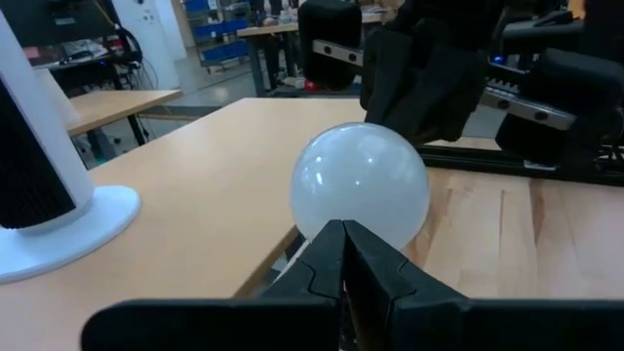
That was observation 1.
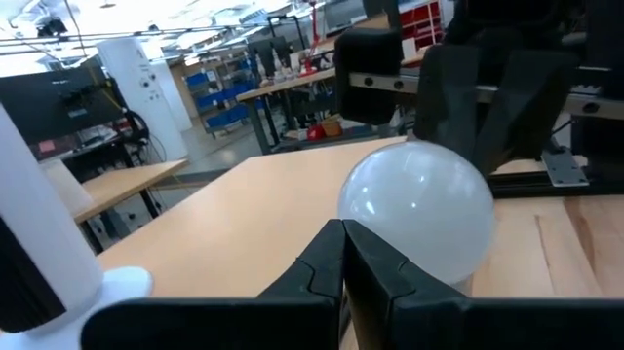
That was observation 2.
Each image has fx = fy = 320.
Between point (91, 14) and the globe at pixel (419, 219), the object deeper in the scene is point (91, 14).
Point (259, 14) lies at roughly 5.19 metres from the camera.
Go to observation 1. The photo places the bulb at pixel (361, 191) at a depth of 0.13 metres.
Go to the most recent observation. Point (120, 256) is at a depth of 0.82 metres.
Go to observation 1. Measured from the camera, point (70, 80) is 2.01 metres away.
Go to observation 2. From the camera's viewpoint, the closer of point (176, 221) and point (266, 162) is point (176, 221).
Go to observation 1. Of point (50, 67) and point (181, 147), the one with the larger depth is point (50, 67).
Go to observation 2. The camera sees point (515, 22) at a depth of 0.17 metres.
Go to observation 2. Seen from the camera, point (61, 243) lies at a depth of 0.54 metres.
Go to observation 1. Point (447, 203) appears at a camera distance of 0.55 metres.
